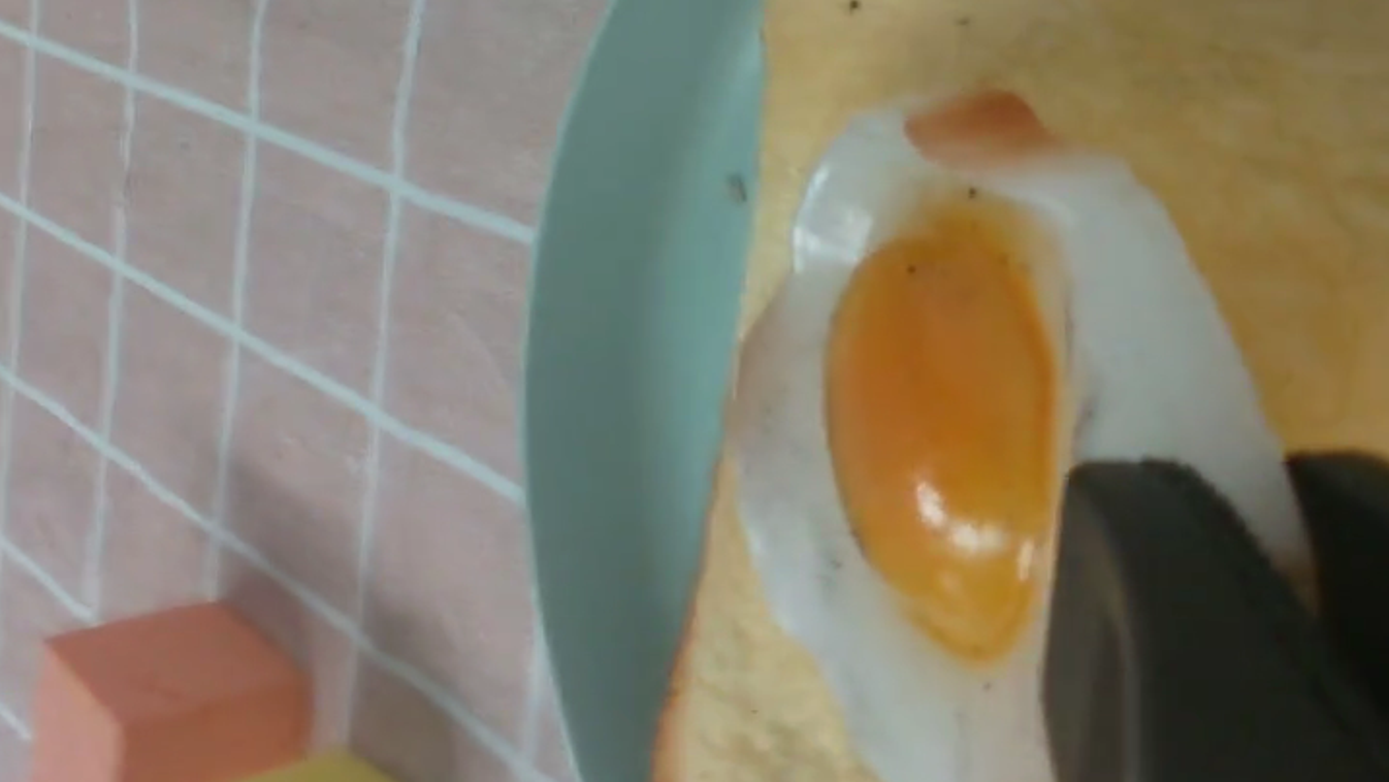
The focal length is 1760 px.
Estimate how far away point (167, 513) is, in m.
0.353
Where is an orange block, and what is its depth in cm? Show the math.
Position in the image: (171, 715)
Edge pixels: (33, 750), (308, 689)
Apparent size = √((308 - 33)² + (750 - 689)²) = 282 px
Real size ≈ 5.0 cm
Distance = focal length · real size / apparent size = 1760 · 5.0 / 282 = 31.2 cm
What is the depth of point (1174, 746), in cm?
7.9
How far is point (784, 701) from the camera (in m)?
0.197
